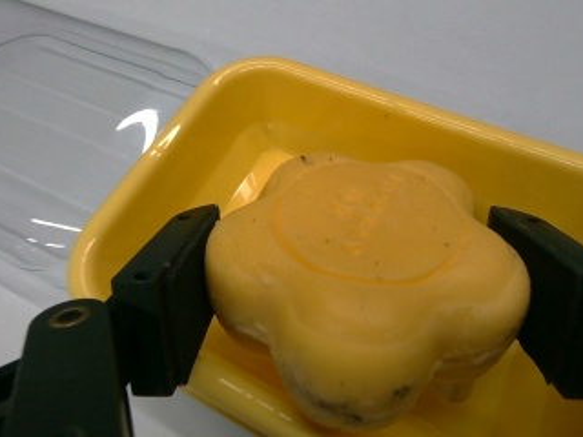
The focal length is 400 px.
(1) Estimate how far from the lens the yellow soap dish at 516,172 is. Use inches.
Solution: 4.0 inches
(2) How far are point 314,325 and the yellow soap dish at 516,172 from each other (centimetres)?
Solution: 7.7 centimetres
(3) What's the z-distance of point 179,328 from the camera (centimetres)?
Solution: 7.1 centimetres
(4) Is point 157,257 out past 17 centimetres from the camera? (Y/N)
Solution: N
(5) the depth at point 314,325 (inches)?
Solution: 2.4 inches
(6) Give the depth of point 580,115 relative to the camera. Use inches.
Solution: 5.7 inches
